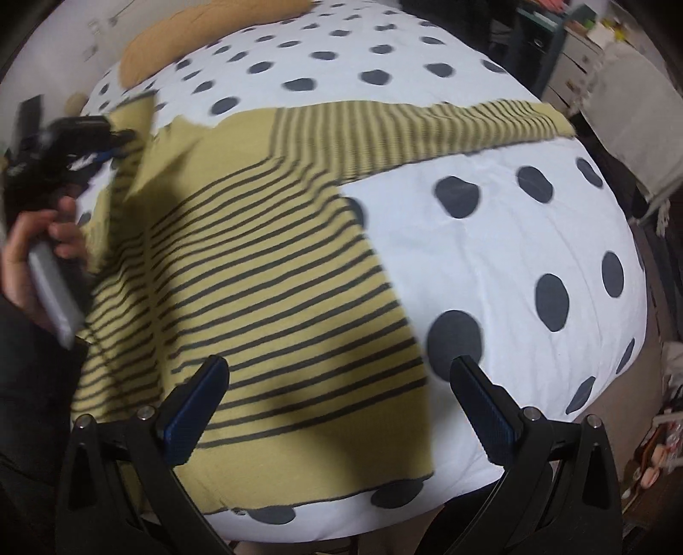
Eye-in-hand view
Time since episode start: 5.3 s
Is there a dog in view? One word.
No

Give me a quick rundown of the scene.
A yellow top with dark stripes is laid out on a bed with a white and black polka-dot cover. Black gripper jaws show at the bottom edge, and on the left a hand is holding a dark device. There's a tan pillow at the far end and some household clutter on the right.

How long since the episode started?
It's been 5.3 s since the episode started.

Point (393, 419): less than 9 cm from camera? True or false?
false

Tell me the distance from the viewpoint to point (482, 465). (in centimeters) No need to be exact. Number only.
19

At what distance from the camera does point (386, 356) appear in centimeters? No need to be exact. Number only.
21

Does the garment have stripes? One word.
Yes

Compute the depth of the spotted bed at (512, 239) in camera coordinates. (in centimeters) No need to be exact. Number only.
24

